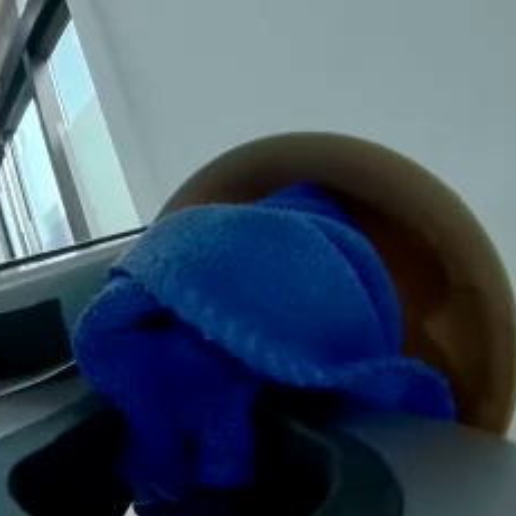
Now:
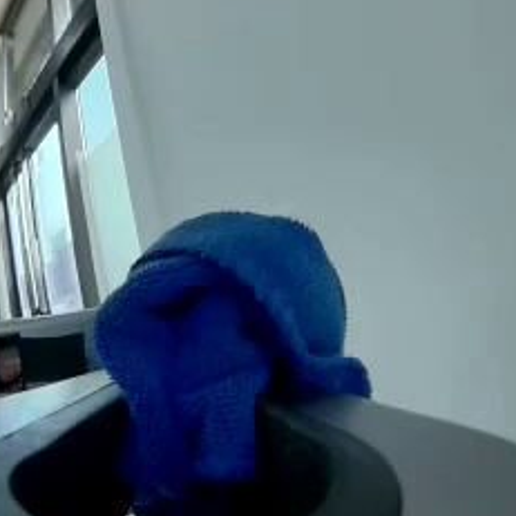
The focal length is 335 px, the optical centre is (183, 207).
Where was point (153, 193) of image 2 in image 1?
[142, 153]
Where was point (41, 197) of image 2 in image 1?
[28, 177]
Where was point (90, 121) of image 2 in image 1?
[67, 91]
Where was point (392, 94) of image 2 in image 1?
out of view
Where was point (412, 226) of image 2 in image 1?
[423, 131]
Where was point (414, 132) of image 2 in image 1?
[412, 30]
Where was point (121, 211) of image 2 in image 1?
[112, 176]
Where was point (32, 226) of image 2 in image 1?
[24, 209]
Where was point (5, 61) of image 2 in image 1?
out of view
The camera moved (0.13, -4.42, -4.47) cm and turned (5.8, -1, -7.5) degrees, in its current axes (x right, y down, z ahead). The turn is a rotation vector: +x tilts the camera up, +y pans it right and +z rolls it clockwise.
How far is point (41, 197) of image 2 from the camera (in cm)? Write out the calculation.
Match in image 1: (28, 177)
Lens distortion: too large to triangulate
Depth by eye: about 223.2 cm
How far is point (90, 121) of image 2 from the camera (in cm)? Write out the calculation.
Match in image 1: (67, 91)
Lens distortion: too large to triangulate
Depth by eye: about 179.3 cm
